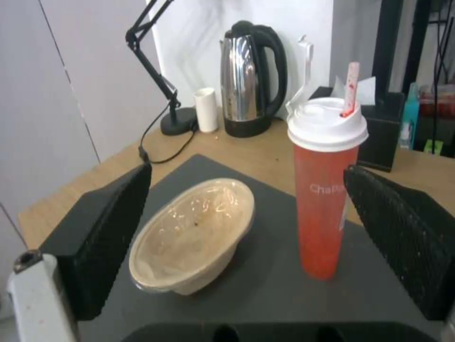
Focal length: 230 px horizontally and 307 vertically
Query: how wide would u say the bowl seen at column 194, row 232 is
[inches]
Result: 5.3
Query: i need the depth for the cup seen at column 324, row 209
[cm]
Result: 29.1
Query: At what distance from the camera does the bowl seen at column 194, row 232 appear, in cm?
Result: 41.6
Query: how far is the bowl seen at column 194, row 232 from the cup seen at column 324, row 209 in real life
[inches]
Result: 8.9
